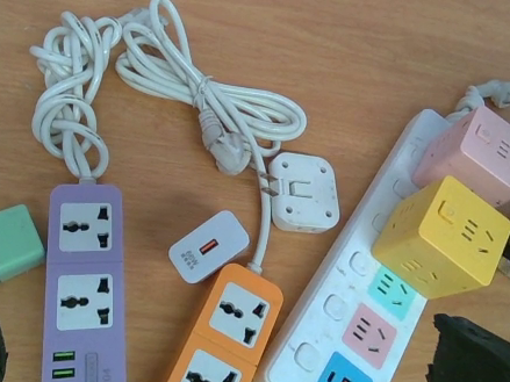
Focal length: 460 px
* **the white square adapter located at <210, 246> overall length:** 2.0 in
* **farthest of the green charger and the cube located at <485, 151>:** The cube
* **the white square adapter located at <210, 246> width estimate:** 1.1 in
